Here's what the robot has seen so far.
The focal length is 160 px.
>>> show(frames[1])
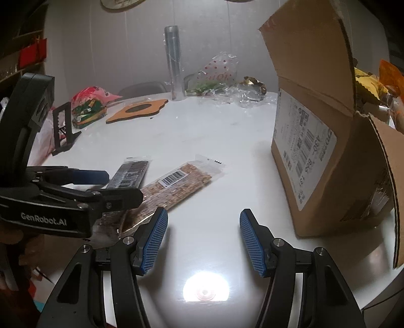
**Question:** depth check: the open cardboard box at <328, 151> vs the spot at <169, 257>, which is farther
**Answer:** When the open cardboard box at <328, 151> and the spot at <169, 257> are compared by camera distance, the farther is the spot at <169, 257>.

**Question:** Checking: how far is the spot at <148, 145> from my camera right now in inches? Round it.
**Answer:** From the viewpoint of this photo, the spot at <148, 145> is 10 in away.

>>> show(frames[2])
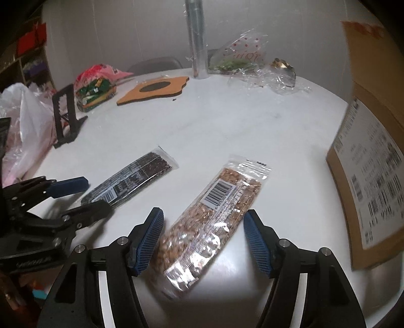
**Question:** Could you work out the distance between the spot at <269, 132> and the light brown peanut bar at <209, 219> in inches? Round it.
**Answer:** The segment joining the spot at <269, 132> and the light brown peanut bar at <209, 219> has a length of 6 in.

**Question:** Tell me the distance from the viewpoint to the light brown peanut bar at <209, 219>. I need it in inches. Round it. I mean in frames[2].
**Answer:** The camera sees the light brown peanut bar at <209, 219> at a depth of 5 in.

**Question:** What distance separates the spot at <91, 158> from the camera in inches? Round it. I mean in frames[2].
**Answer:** In camera coordinates, the spot at <91, 158> has a depth of 8 in.

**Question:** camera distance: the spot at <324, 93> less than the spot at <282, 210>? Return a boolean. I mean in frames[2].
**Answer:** False

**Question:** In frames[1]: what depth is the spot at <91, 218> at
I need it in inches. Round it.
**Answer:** The depth at the spot at <91, 218> is 3 in.

